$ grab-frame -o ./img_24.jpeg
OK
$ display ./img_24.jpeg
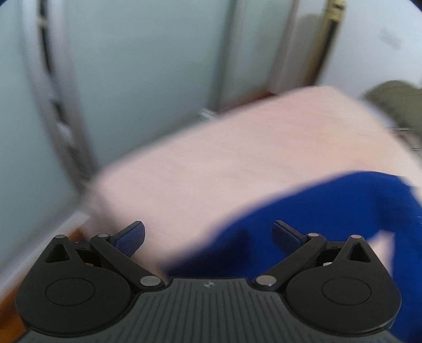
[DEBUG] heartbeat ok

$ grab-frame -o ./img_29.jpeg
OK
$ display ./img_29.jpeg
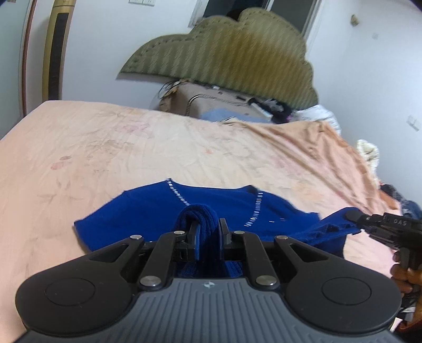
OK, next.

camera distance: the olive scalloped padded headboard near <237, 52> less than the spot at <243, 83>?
yes

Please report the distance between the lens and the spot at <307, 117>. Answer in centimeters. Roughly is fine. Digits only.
87

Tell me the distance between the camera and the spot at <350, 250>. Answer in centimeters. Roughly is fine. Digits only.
37

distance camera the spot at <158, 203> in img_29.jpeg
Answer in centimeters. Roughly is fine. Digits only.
31

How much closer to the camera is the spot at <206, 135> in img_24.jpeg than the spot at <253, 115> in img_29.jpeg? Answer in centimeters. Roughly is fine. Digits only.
85

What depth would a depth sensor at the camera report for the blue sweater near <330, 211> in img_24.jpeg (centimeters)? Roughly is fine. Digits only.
20

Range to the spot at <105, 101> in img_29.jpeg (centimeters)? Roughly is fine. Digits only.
116

